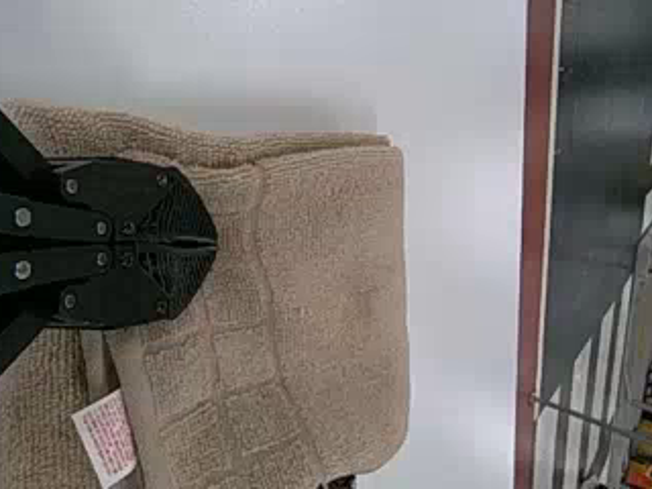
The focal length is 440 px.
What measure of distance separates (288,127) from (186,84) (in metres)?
0.054

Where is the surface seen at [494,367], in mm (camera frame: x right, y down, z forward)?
(170, 125, 436)

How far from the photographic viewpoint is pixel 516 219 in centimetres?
41.9

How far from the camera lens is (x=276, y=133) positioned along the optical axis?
0.213 metres

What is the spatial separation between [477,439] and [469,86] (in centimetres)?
33.6

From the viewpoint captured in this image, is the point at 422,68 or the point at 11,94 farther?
the point at 422,68

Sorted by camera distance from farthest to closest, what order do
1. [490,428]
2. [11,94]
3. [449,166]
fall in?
1. [490,428]
2. [449,166]
3. [11,94]

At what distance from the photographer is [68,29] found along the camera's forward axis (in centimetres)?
15.1

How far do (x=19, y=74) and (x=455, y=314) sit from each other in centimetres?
32.1

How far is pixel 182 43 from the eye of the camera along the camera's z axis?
6.97 inches

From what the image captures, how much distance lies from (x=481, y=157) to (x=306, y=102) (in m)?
0.190

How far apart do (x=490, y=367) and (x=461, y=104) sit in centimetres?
25.8

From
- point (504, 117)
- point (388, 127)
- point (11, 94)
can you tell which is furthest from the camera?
point (504, 117)

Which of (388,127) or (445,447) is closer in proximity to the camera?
(388,127)

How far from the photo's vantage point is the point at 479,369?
0.415 metres

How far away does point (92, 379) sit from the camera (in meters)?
0.166

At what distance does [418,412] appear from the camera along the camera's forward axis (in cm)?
34.7

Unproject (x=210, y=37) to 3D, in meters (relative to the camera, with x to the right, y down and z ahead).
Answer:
(-0.048, -0.086, 0.185)

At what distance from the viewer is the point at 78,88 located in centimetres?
15.6

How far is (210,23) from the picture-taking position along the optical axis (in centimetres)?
18.4

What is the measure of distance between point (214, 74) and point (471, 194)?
234 millimetres

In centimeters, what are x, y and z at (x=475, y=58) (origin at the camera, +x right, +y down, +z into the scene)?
(11.3, -14.1, 32.5)

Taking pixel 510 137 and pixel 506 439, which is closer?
pixel 510 137
